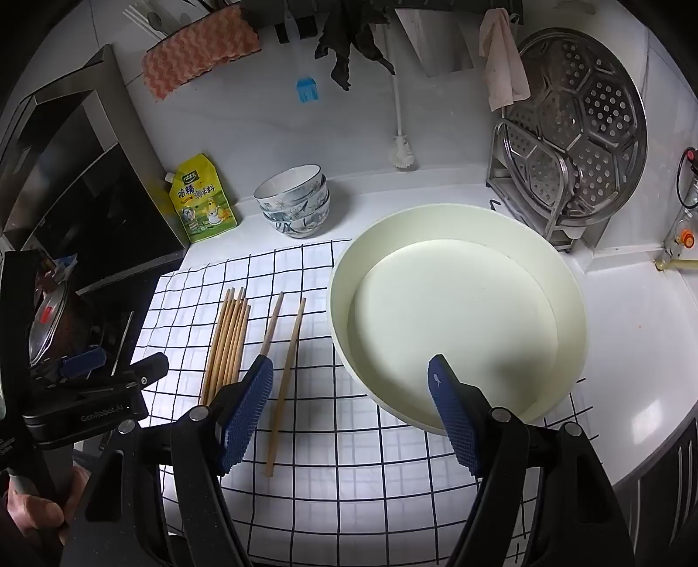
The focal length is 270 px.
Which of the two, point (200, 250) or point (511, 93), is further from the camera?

point (200, 250)

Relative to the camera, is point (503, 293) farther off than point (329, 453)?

Yep

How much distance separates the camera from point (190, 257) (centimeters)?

49.6

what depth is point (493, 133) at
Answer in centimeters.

39.0

